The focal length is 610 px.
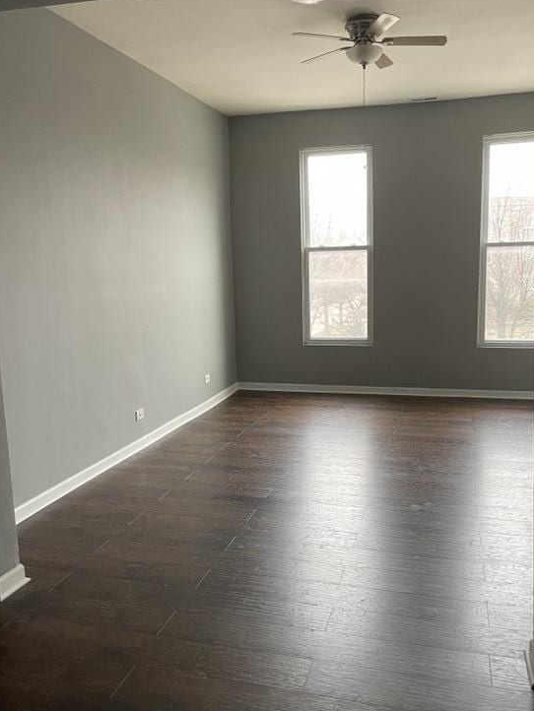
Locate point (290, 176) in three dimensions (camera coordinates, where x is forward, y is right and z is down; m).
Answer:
(6.35, 0.24, -1.86)

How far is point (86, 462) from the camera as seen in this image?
4.03 metres

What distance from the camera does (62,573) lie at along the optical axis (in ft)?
9.22

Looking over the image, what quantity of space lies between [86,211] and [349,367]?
3393 mm

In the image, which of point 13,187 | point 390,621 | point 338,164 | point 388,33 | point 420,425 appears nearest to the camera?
point 390,621

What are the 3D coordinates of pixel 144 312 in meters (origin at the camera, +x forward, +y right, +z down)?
(4.76, -0.95, -0.33)

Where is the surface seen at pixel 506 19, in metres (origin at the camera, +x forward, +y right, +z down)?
(3.78, 1.49, -2.09)

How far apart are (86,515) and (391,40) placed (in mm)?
3354

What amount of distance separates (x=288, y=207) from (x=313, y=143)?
69 cm

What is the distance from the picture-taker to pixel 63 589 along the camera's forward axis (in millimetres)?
2671

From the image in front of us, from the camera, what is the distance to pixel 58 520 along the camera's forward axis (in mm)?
3410

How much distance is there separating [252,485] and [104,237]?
1.95 metres

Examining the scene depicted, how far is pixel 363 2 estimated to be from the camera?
3.48 m

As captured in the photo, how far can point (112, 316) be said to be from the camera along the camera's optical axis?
432 cm

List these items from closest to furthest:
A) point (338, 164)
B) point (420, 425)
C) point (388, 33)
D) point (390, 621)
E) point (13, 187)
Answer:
1. point (390, 621)
2. point (13, 187)
3. point (388, 33)
4. point (420, 425)
5. point (338, 164)

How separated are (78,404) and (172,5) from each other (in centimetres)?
244

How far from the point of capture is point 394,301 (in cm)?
627

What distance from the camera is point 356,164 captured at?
622cm

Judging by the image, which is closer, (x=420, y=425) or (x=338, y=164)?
(x=420, y=425)

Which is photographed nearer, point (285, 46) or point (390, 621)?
point (390, 621)

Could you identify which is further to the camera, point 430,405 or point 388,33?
point 430,405

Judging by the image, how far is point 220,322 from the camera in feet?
20.8

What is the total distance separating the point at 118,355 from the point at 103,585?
201 cm
